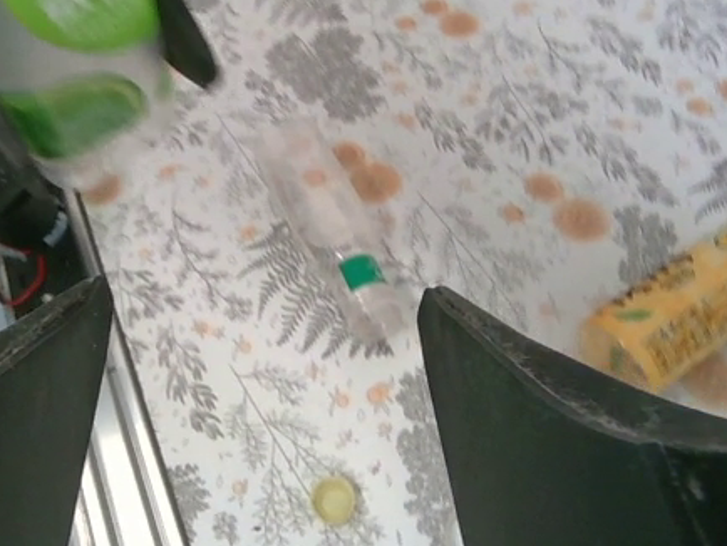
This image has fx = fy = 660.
Find the real distance, not the image one, between the pale yellowish cap at (334,496) and the amber-yellow bottle at (696,290). Round it. Reply in plain English.
Answer: Close to 27 centimeters.
What would you say the width of the pale yellowish cap at (334,496) is? Round it. Reply in plain English.
Answer: Something like 3 centimeters.
Compute the depth of the green cap at (360,270) in camera coordinates. Round it. Reply in plain English.
Answer: It's roughly 49 centimeters from the lens.
How far from the camera would you say the amber-yellow bottle is? Round it. Reply in plain English.
Answer: Somewhere near 42 centimeters.
distance camera the pale yellowish cap at (334,496)
Round it. Reply in plain English.
Answer: I'd estimate 45 centimeters.
